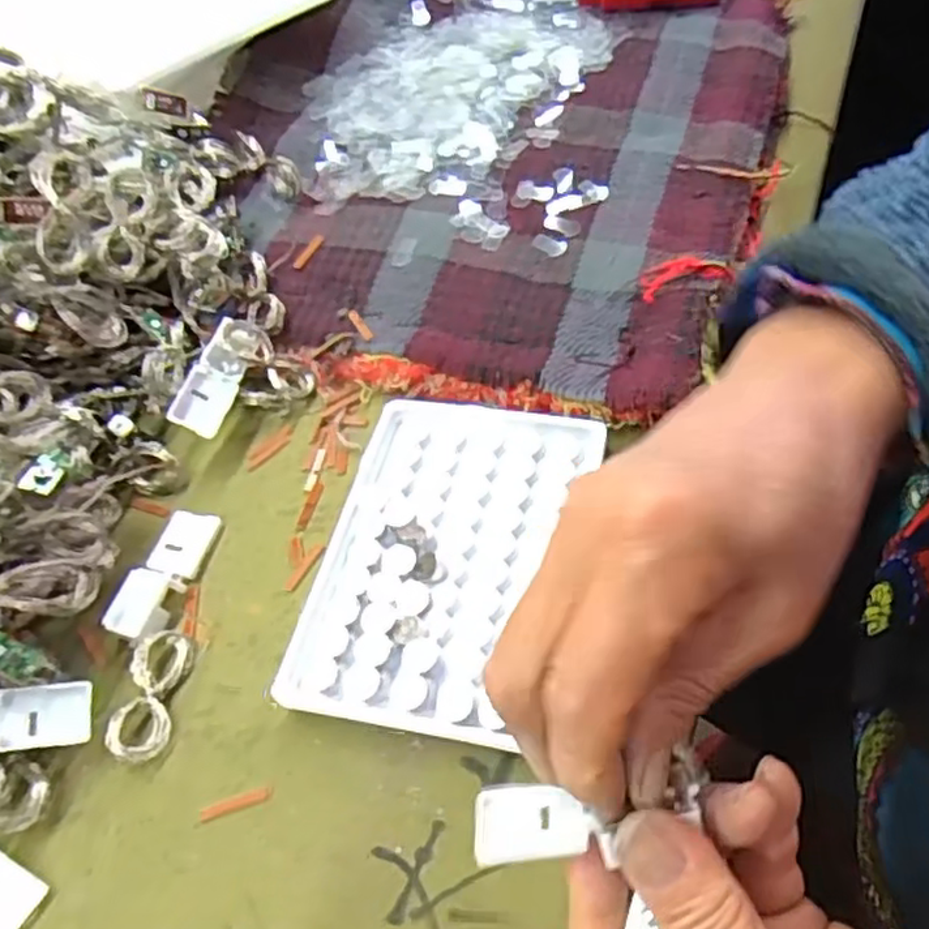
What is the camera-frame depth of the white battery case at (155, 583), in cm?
31.2
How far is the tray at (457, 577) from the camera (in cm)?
30.2
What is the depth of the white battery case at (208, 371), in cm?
34.4
